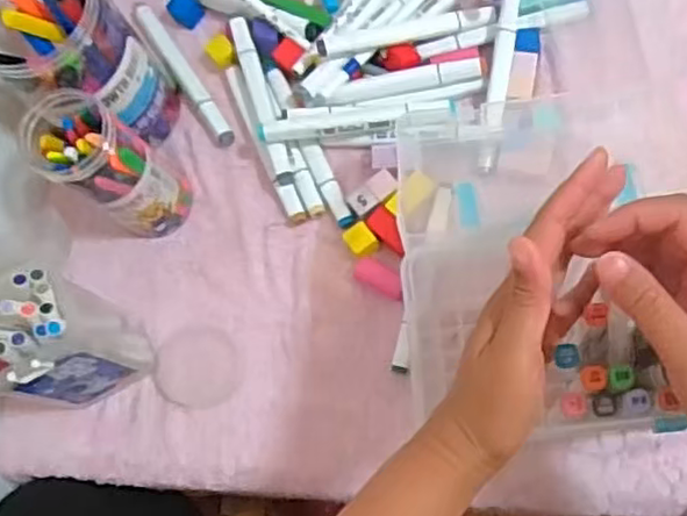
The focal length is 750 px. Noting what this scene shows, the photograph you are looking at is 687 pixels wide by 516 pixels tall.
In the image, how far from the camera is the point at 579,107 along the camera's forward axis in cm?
59.5

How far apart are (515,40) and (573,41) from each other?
5.6 cm

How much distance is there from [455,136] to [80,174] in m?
0.267

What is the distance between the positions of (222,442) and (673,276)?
361 mm

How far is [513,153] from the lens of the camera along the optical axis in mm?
588

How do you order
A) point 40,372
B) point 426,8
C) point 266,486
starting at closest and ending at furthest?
point 40,372
point 266,486
point 426,8

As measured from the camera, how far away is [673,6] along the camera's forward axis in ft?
2.003

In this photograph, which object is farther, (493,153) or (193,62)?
(193,62)

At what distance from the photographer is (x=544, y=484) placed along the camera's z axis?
0.525 meters

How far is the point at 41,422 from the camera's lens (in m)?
0.612

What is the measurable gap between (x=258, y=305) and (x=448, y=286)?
0.151m

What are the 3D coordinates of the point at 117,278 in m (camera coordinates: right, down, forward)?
(-0.174, 0.018, 0.637)

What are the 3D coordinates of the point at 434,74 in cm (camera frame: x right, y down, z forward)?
(7.4, -14.4, 61.0)

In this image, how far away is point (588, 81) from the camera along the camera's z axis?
1.974 feet

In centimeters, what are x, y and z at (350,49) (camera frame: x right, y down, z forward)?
(0.9, -16.4, 62.5)

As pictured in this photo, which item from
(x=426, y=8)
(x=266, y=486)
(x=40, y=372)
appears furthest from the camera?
(x=426, y=8)

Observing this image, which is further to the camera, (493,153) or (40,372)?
(493,153)

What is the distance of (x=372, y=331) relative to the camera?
1.910 feet

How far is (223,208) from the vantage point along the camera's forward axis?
64.3 cm

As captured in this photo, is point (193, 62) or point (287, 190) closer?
point (287, 190)

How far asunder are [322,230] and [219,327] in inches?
4.33

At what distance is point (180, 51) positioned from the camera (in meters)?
0.689

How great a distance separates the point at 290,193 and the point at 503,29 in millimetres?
214
